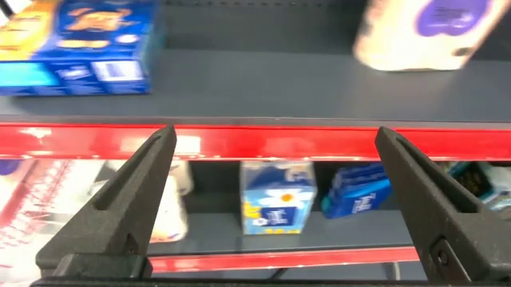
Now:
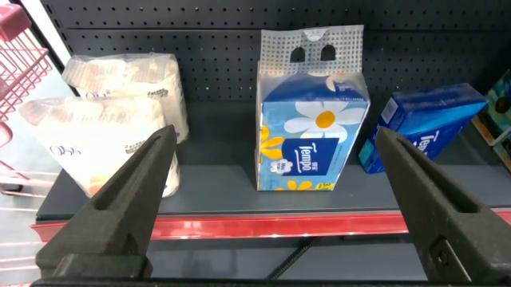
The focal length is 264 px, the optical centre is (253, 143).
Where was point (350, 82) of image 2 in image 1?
[304, 173]
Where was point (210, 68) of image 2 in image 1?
hidden
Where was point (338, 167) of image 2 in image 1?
[301, 221]
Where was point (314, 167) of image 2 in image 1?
[283, 221]
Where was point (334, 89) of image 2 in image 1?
[292, 180]
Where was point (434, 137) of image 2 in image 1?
[372, 196]
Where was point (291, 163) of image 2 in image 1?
[266, 220]
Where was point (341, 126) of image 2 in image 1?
[298, 201]
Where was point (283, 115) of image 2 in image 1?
[258, 196]
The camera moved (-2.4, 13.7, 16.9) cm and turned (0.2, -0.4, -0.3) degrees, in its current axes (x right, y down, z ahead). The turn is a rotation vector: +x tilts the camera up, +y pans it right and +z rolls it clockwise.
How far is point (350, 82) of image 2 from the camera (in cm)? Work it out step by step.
Match in image 1: (304, 173)
Lens distortion: small
With the camera's turn undone = (304, 173) rotated by (-0.2, 0.4, 0.3) degrees = (306, 174)
Disparity in y = 174 - 82 = 92 px
Pixels from centre = 174 - 143 = 31 px
Depth = (focal length * move down - pixels from centre * move ahead) / disparity = (264 * 13.7 - 31 * 16.9) / 92 = (3616.8 - 523.9) / 92 = 3092.9 / 92 = 33.6 cm
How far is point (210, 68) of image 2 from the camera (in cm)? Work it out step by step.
Match in image 1: hidden, so can't triangulate
Depth ~ 56.6 cm
